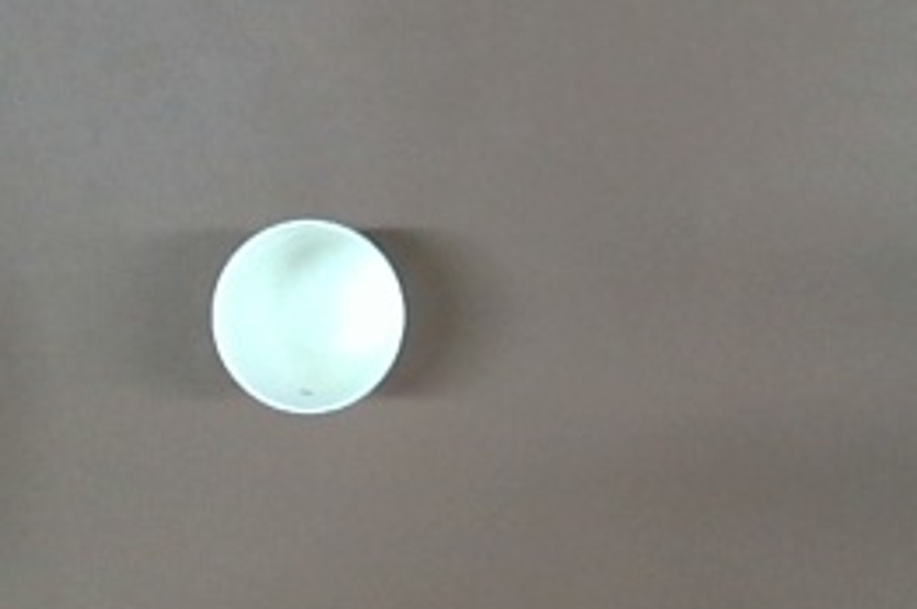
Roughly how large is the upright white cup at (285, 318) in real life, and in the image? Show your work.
Physical size ~ 7.7 cm
Endpoints: (211, 318), (407, 318)
Size in the image = 407 - 211 = 196 px
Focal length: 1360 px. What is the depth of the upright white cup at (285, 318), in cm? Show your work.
Depth = focal length * physical size / size in the image = 1360 * 7.7 / 196 = 53.4 cm
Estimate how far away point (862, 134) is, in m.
0.620
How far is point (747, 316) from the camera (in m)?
0.627
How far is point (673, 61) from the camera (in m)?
0.616
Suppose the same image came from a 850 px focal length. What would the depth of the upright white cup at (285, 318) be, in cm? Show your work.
Depth = focal length * physical size / size in the image = 850 * 7.7 / 196 = 33.4 cm
